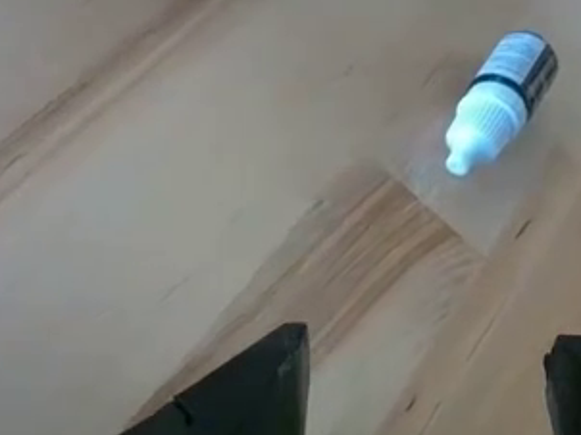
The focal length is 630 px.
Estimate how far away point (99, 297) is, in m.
0.13
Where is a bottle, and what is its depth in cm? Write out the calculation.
Pixel: (512, 81)
Edge pixels: (470, 87), (524, 123)
Apparent span = sqrt((524 - 470)^2 + (123 - 87)^2) = 65 px
Physical span ≈ 1.8 cm
Distance = focal length * physical span / apparent span = 630 * 1.8 / 65 = 17.4 cm
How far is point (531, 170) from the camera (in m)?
0.19
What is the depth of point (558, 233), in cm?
18.5
